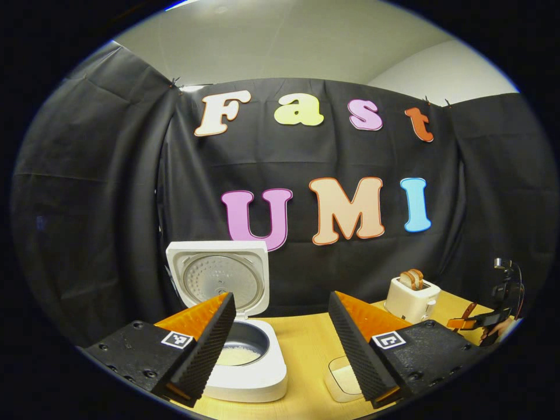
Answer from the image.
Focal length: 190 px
| estimated depth of the spot at pixel column 376, row 138 | 73 centimeters |
| the spot at pixel column 179, row 149 vs the spot at pixel column 384, row 339 closest | The spot at pixel column 384, row 339 |
| the spot at pixel column 182, row 201 range from camera | 73 centimeters |
| camera range to the spot at pixel column 168, row 154 | 70 centimeters |
| range to the spot at pixel column 397, row 305 | 49 centimeters |
